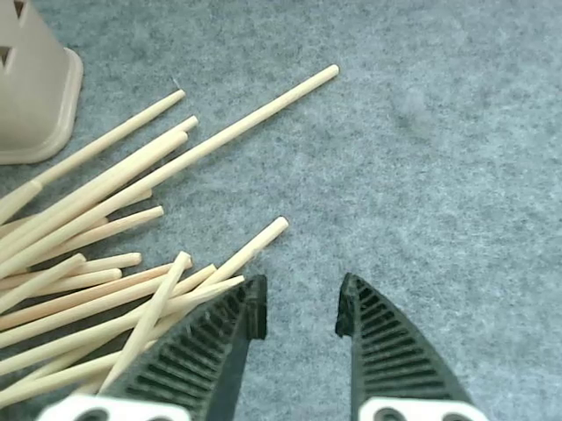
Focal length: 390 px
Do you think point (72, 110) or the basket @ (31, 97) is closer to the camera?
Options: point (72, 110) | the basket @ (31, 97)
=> the basket @ (31, 97)
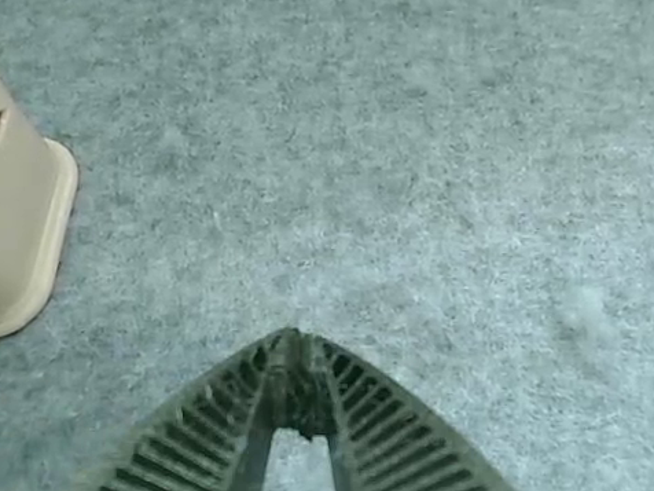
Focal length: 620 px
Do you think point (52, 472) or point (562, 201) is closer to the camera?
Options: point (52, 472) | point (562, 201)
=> point (52, 472)
